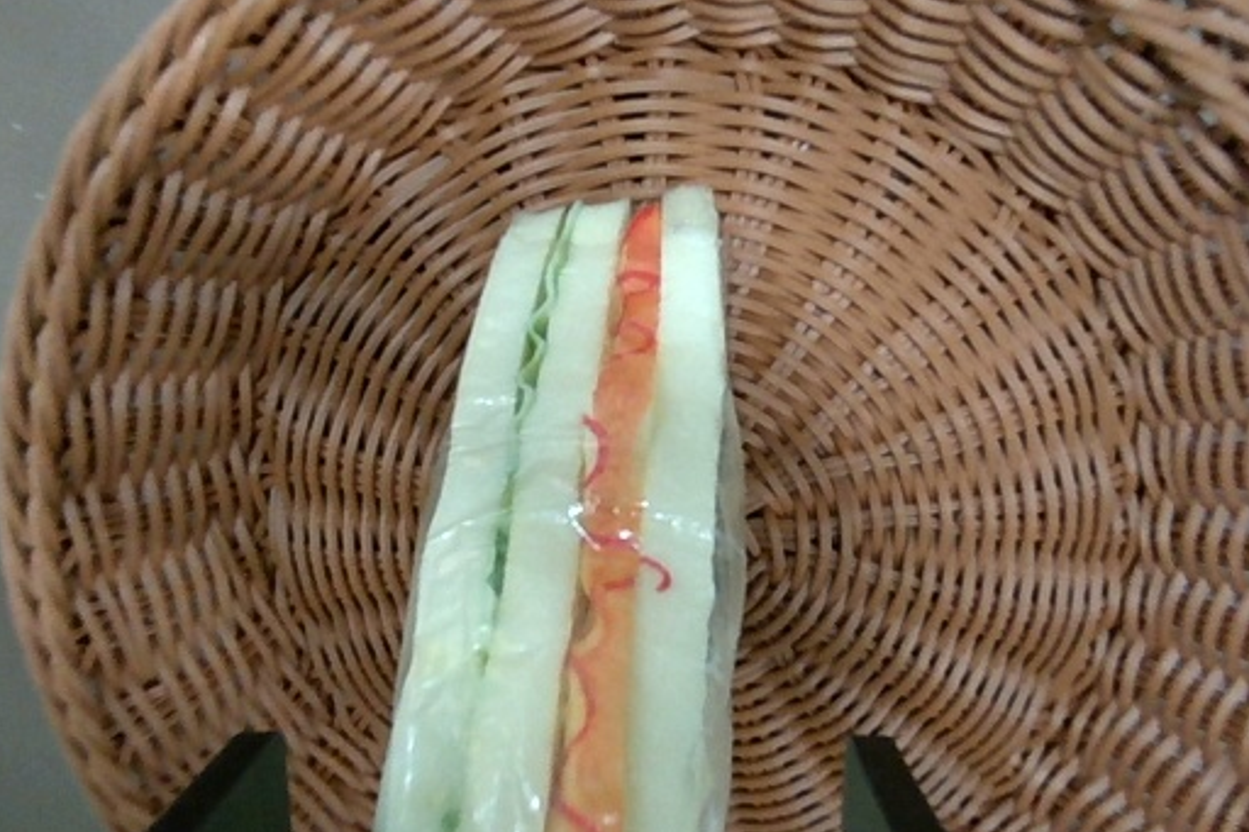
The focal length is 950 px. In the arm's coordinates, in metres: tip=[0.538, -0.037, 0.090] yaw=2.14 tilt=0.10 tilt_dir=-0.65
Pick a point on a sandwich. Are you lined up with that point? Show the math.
Sandwich: pixel (576, 608)
Going straight down, the gripper lands at: (573, 750)
Error right in the image ≈ 0.003 m
Error up in the image ≈ 0.028 m
Image right, in the arm's axes = (cos(yaw), sin(yaw)) = (cos(2.14), sin(2.14)) = (-0.539, 0.842)
Image up, in the arm's axes = (-sin(yaw), cos(yaw)) = (-0.842, -0.539)
Move = error right · image right + error up · image up = 0.003 · (-0.539, 0.842) + 0.028 · (-0.842, -0.539) = (-0.025, -0.013) m
Goal = tip + move = (0.538, -0.037) + (-0.025, -0.013) = (0.513, -0.050) m
Length of the move = √((-0.025)² + (-0.013)²) = 0.028 m
Lined up (within 0.02 m)? 0.028 ≥ 0.02, so no
